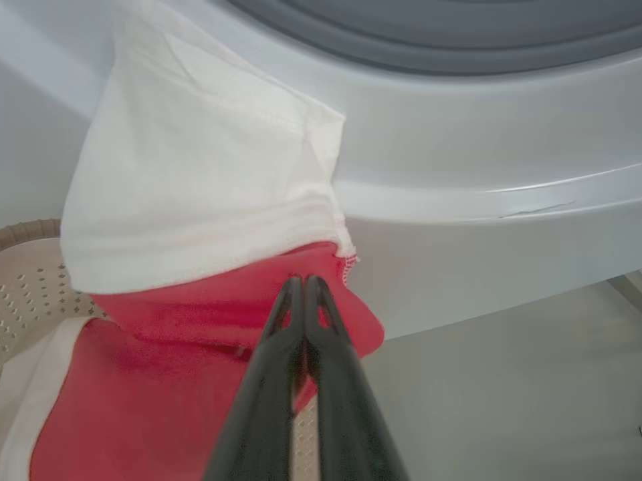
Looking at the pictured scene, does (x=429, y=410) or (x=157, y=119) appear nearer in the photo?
(x=157, y=119)

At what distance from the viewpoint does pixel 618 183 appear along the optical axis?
0.175 metres

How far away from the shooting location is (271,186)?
174 millimetres

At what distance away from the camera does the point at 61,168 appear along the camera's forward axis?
0.768 feet

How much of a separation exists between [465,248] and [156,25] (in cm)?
21.3

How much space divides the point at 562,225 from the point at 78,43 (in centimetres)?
28.4

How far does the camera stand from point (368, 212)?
20.6cm

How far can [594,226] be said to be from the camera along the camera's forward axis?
0.190 meters

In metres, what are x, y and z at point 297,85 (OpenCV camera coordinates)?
(-0.012, -0.081, 0.174)

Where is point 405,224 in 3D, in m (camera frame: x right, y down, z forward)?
(0.053, -0.010, 0.209)

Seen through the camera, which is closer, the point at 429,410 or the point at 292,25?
the point at 292,25

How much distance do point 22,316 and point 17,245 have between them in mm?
88

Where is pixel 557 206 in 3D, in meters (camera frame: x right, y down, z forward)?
(0.134, -0.019, 0.191)

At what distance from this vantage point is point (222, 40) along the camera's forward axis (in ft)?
0.532

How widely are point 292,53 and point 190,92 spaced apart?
0.056 metres

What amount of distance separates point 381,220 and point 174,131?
0.427 ft

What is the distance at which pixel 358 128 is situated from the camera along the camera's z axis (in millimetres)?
184

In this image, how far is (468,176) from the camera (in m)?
0.194

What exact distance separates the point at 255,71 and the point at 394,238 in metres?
0.129

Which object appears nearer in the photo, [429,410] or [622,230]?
[622,230]

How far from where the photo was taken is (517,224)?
20.1 centimetres
